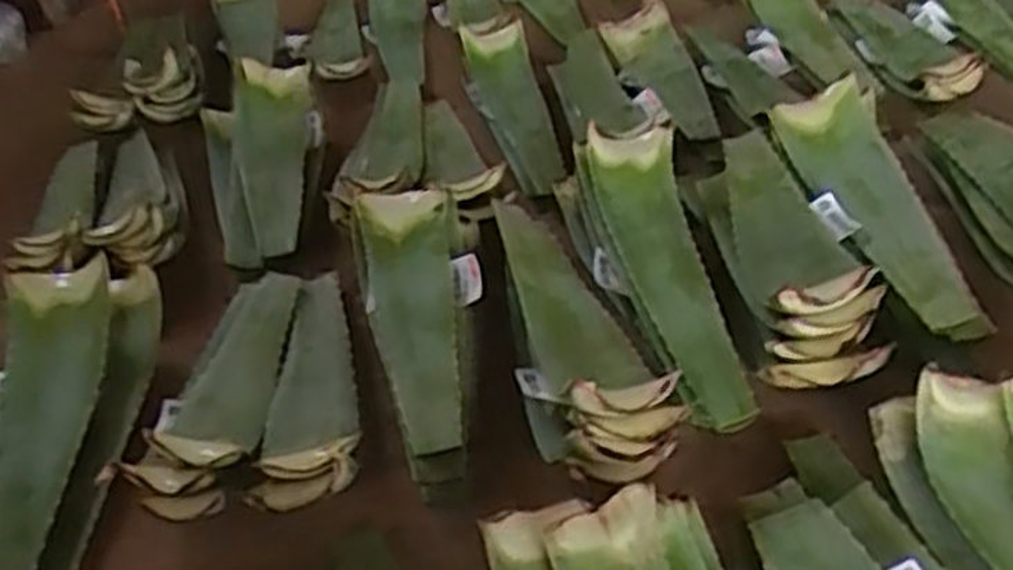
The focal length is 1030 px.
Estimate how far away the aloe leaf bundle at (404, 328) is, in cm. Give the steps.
Endpoints: (410, 191), (430, 503)
Actual size ≈ 34.8 cm
Size in the image = sqrt((430 - 410)^2 + (503 - 191)^2) = 313 px
Depth = focal length * actual size / size in the image = 1030 * 34.8 / 313 = 114.5 cm
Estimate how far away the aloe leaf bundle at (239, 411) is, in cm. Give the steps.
Endpoints: (267, 272), (267, 509)
Actual size ≈ 26.5 cm
Size in the image = 509 - 272 = 237 px
Depth = focal length * actual size / size in the image = 1030 * 26.5 / 237 = 115.2 cm
